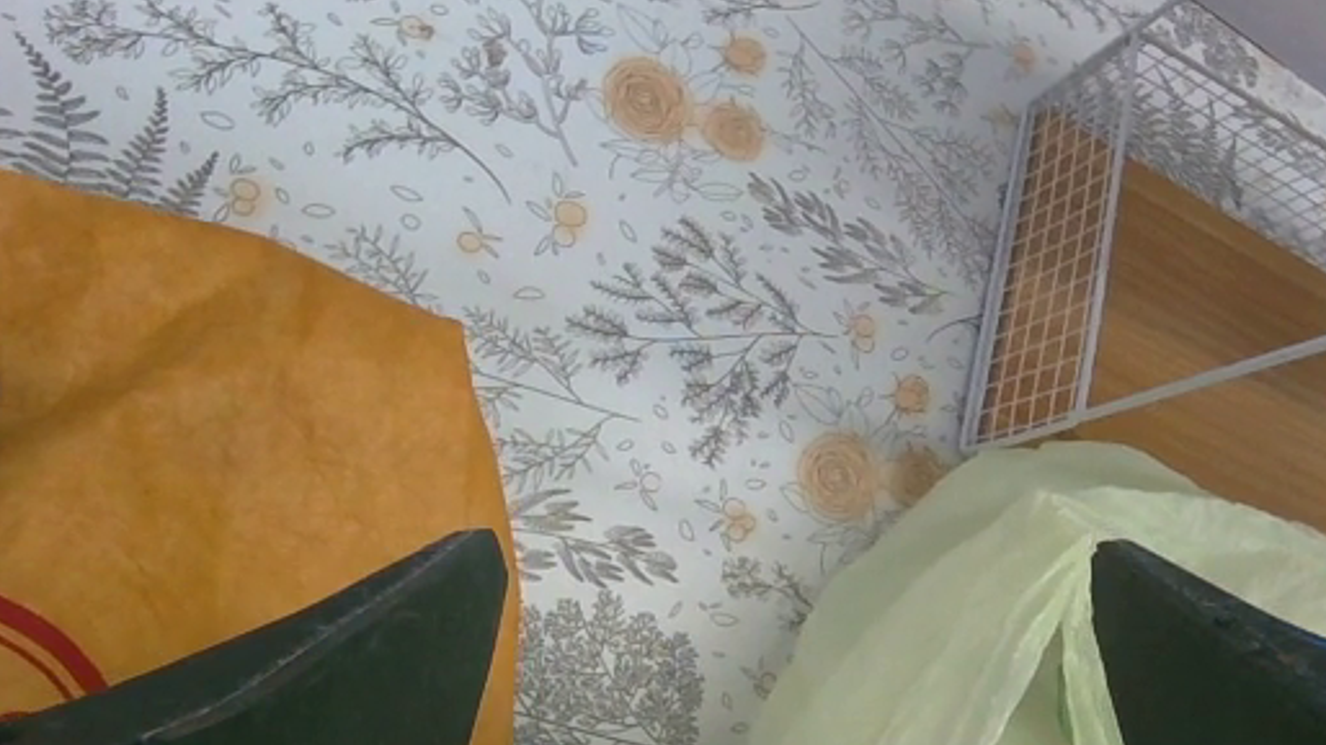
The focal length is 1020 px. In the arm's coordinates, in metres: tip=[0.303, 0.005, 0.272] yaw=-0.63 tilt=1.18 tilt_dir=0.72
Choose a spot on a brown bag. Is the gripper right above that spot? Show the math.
Brown bag: pixel (236, 429)
Where the gripper would land: (479, 637)
Error right in the image ≈ -0.082 m
Error up in the image ≈ 0.047 m
Image right, in the arm's axes = (cos(yaw), sin(yaw)) = (cos(-0.63), sin(-0.63)) = (0.808, -0.589)
Image up, in the arm's axes = (-sin(yaw), cos(yaw)) = (0.589, 0.808)
Move = error right · image right + error up · image up = -0.082 · (0.808, -0.589) + 0.047 · (0.589, 0.808) = (-0.039, 0.086) m
New position = tip + move = (0.303, 0.005) + (-0.039, 0.086) = (0.264, 0.091) m
Distance to move = √((-0.039)² + 0.086²) = 0.094 m
Lined up (within 0.02 m)? 0.094 ≥ 0.02, so no
